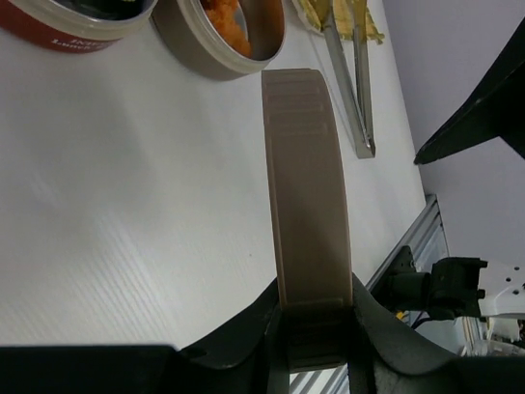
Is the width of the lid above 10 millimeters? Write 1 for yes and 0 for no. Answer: 1
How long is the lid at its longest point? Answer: Approximately 95 millimeters
